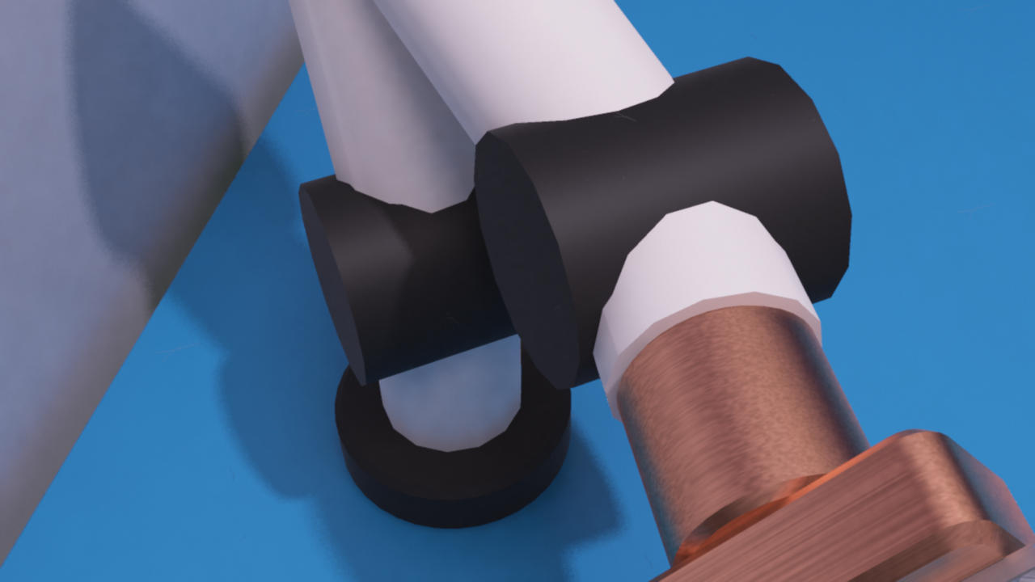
How much distance separates the camera from the surface at [427, 516]? A rough figure will do.

60cm

Let me know the depth of the surface at [772, 434]. A rough figure will do.

32cm

hey which is further back, the surface at [549, 457] or the surface at [485, 284]

The surface at [549, 457]

I'd like the distance from the camera to the surface at [967, 91]. A rough figure will do.

83cm

What's the camera's distance to the surface at [673, 516]? A rough figure will do.

33cm

In three-dimensional space, how far apart are the surface at [967, 91] and the surface at [427, 516]? A rough figure will do.

50cm

Measure the surface at [367, 444] to the surface at [485, 284], straight line. A rough figure will do.

14cm

From this vantage point, how far off is the surface at [367, 444]? A rough figure will do.

60cm

